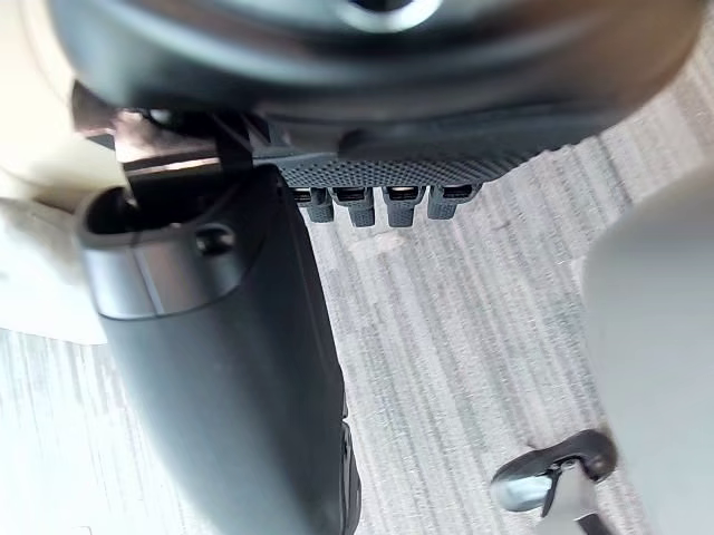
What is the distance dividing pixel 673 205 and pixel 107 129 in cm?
22.2

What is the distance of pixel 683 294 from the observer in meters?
0.150

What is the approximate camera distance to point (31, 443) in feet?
3.389

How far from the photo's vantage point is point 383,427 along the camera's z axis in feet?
2.013

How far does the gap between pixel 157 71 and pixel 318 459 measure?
0.076 m

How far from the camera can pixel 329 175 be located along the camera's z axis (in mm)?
82

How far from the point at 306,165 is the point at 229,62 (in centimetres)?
3.3

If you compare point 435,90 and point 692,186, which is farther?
point 692,186

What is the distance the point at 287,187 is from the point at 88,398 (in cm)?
120.7

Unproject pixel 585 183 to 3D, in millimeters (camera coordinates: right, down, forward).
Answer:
(334, -134, 509)

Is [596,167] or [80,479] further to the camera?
[80,479]

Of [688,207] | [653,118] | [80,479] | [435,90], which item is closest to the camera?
[435,90]

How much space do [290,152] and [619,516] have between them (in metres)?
0.684

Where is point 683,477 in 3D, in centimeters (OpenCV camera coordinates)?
(14.2, 9.2, 14.5)

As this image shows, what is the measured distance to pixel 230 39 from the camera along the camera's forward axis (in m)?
0.041

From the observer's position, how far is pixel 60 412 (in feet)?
3.205

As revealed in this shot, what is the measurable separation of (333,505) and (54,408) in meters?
1.352

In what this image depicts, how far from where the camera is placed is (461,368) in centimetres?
57.1

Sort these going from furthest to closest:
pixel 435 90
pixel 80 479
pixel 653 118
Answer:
pixel 80 479 > pixel 653 118 > pixel 435 90

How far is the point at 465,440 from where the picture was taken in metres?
0.565

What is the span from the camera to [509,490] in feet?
1.768

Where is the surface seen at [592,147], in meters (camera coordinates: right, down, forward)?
(0.344, -0.188, 0.506)

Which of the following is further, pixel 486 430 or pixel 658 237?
pixel 486 430
